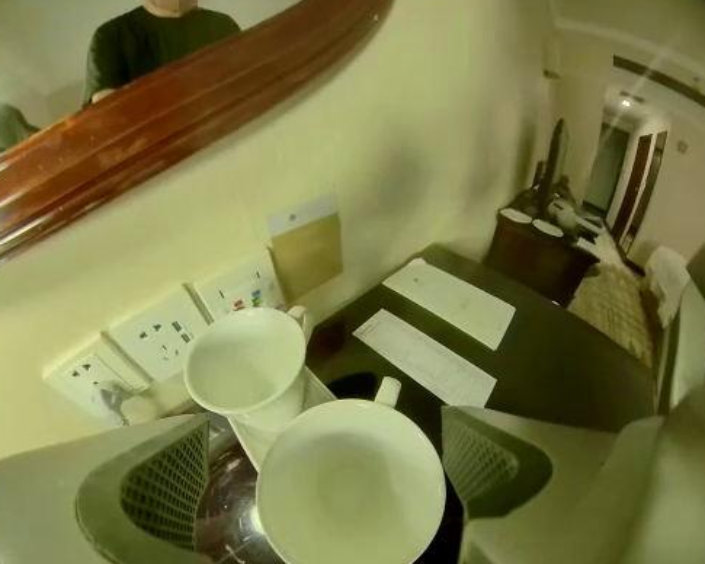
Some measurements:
the point at [332, 180] depth estimate (centimetres): 25.8
the point at [332, 260] to the point at [169, 240] depth separation (centimetres): 15.7
depth to the point at [432, 236] (centimetres): 51.2
